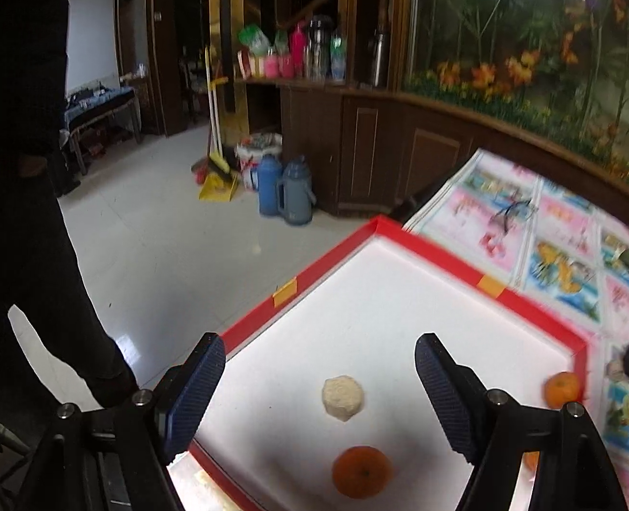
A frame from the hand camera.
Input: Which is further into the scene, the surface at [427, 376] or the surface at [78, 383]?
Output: the surface at [78, 383]
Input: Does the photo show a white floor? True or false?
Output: true
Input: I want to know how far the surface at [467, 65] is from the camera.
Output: around 98.5 cm
